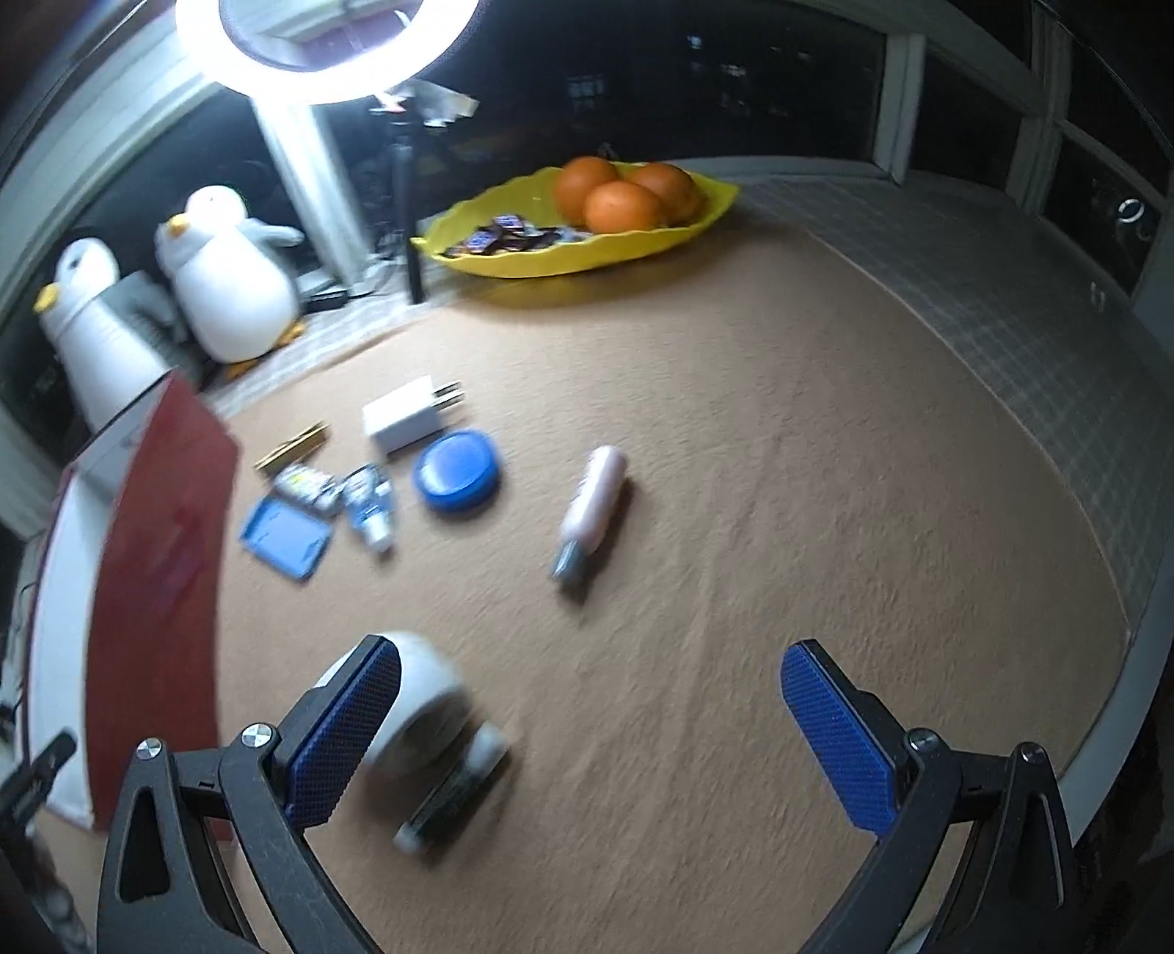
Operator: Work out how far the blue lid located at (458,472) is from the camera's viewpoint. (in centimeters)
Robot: 24.2 cm
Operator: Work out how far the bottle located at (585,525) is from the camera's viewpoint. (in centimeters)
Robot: 21.3 cm
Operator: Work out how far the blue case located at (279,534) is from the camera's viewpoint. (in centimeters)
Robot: 24.7 cm
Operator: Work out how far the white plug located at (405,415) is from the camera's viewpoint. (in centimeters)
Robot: 25.9 cm
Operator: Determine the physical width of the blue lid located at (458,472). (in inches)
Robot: 1.9 in
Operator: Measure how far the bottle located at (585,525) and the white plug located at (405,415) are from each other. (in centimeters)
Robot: 13.7 cm
